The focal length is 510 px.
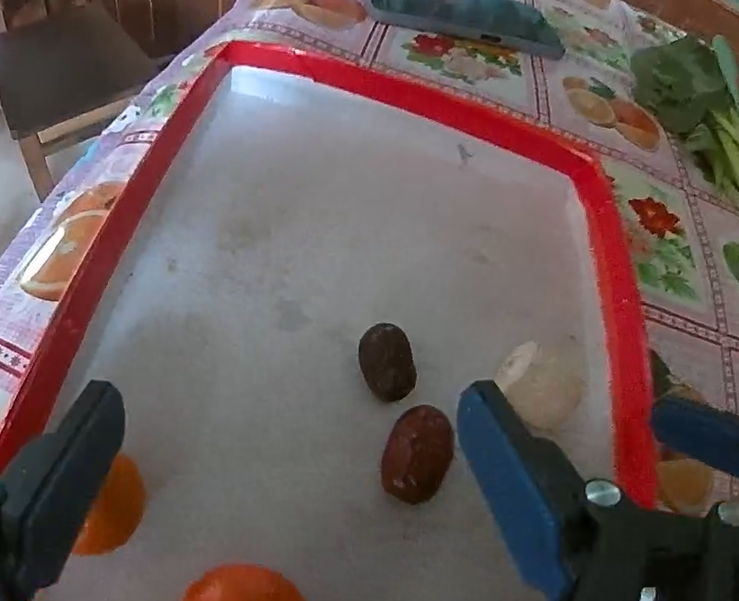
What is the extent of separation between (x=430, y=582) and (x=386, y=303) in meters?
0.103

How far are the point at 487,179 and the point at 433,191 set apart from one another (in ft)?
0.113

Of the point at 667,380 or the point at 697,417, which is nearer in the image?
the point at 697,417

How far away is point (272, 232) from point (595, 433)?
6.08 inches

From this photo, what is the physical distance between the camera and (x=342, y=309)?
188 mm

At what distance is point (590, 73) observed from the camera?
0.358m

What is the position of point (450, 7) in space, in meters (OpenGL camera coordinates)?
(0.070, 0.222, -0.342)

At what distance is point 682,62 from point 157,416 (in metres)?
0.471

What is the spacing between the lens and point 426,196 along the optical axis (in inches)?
9.04

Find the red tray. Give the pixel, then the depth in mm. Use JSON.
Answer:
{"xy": [618, 252], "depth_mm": 211}

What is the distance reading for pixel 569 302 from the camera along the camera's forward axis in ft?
0.716

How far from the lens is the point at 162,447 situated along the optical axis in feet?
0.476

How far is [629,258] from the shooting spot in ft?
0.671

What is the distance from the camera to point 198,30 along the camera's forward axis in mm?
1221

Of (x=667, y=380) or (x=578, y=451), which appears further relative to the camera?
(x=667, y=380)

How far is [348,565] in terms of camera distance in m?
0.142

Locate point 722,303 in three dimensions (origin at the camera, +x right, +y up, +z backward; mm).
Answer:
(213, -8, -250)

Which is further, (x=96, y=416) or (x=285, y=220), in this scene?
(x=285, y=220)
